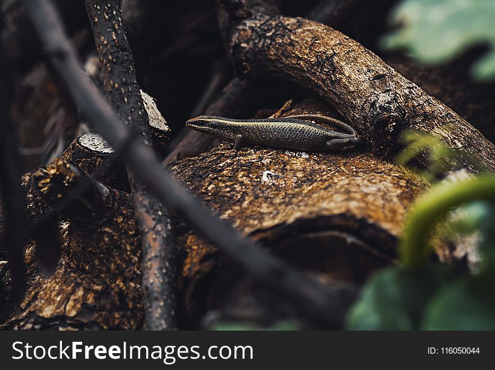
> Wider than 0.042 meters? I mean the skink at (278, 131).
no
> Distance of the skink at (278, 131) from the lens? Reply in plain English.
The z-distance from the camera to the skink at (278, 131) is 419 millimeters.
